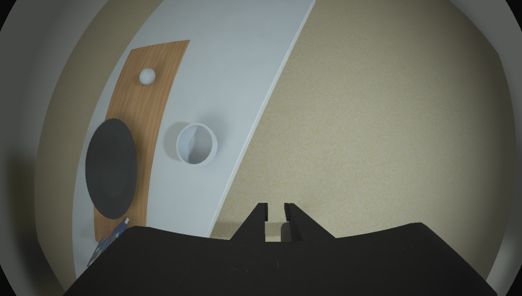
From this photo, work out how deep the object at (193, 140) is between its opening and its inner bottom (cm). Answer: About 2.9cm.
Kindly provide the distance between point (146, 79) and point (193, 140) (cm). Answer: About 18.8cm.
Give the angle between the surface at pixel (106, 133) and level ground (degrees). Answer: About 19°.
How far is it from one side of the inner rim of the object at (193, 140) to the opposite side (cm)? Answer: About 6.7cm.
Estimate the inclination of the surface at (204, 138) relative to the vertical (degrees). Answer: About 90°.
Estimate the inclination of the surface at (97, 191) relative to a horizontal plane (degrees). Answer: About 19°.
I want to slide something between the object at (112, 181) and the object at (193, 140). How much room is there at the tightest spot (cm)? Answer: About 10.9cm.
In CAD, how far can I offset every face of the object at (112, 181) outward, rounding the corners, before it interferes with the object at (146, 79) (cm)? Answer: About 9.9cm.
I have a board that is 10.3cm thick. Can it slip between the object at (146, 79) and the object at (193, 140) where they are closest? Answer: Yes.
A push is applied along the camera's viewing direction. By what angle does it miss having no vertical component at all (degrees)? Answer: About 80°.
